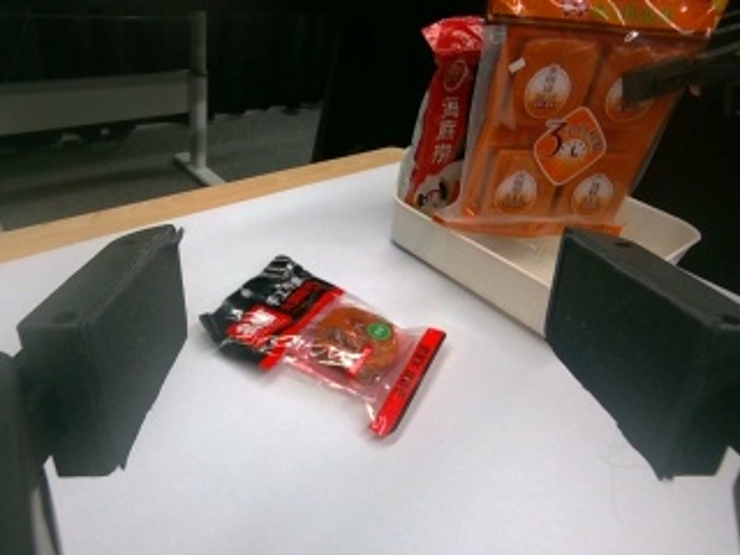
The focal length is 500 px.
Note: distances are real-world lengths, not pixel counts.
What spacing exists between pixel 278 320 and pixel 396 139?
4.245ft

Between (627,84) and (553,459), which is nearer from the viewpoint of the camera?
(553,459)

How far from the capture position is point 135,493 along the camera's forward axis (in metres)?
0.247

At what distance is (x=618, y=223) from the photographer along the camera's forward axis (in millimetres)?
473

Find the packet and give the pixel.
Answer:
(331, 336)

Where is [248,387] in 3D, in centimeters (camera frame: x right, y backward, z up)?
(-7.9, -31.9, -7.1)

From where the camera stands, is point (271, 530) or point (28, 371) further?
point (271, 530)

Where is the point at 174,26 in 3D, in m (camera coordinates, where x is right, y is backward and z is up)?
(-0.821, -2.035, 1.056)

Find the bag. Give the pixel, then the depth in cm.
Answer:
(549,119), 38.8 cm

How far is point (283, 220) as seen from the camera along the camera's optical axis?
50.1 centimetres

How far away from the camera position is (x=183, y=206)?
49.9 centimetres

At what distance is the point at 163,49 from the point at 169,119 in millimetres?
305

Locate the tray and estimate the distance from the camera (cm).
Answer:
(493,260), 41.9 cm

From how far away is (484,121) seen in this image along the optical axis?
398 millimetres

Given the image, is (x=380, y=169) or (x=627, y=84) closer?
(x=627, y=84)

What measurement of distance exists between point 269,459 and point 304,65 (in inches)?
103.92

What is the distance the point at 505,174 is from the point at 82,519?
1.218 ft

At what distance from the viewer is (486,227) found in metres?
0.443

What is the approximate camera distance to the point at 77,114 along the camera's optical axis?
1534 millimetres

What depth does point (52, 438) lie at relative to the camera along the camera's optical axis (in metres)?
0.068
